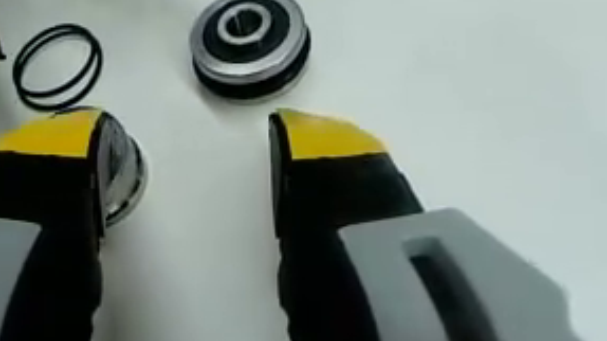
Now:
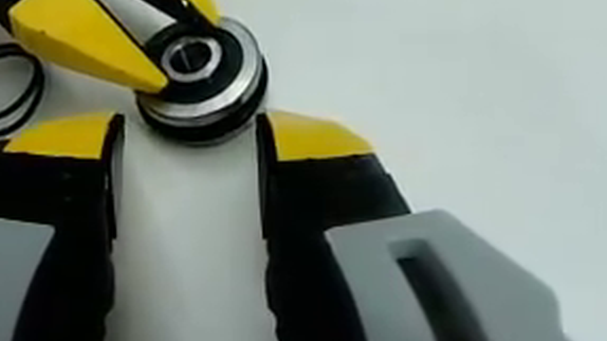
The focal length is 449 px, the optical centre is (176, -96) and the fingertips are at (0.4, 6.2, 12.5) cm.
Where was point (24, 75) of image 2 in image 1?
[82, 52]
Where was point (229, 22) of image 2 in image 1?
out of view
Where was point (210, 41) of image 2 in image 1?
[261, 9]
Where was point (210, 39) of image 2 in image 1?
[260, 7]
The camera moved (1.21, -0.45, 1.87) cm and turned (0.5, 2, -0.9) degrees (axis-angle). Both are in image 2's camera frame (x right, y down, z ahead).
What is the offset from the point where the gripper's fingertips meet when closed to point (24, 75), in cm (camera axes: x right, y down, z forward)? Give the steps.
Same point in image 1: (82, 52)
Lens distortion: too large to triangulate
Depth by eye ≈ 17.4 cm
Right of the camera ≈ -6.5 cm
Down from the camera ≈ 7.3 cm
Offset = (right, down, depth) - fingertips = (-6.5, 7.3, 17.4) - (0.4, 6.2, 12.5) = (-6.9, 1.1, 4.9) cm
Between the fingers? no
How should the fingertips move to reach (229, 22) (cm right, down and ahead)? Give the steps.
Same point in image 1: out of view, so can't triangulate
Depth by eye ≈ 14.4 cm
Right of the camera ≈ 1.8 cm
Down from the camera ≈ 3.9 cm
Offset = (right, down, depth) - fingertips = (1.8, 3.9, 14.4) - (0.4, 6.2, 12.5) = (1.4, -2.3, 1.9) cm
Between the fingers? no
